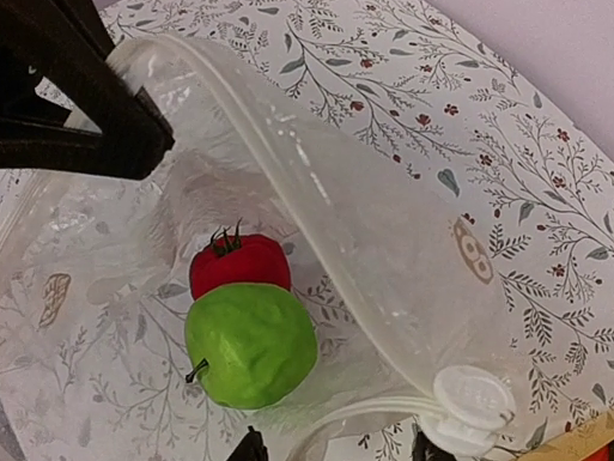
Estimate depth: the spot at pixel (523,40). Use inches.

Roughly 17.2 inches from the viewpoint.

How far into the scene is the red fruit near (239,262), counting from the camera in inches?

About 10.9 inches.

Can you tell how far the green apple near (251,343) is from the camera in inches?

Roughly 8.7 inches from the viewpoint.

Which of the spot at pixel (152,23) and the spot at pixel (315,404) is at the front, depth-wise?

It looks like the spot at pixel (315,404) is nearer.

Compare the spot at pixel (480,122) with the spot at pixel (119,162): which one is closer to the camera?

The spot at pixel (119,162), I think.

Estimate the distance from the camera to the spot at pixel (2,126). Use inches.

It's roughly 3.7 inches from the lens.

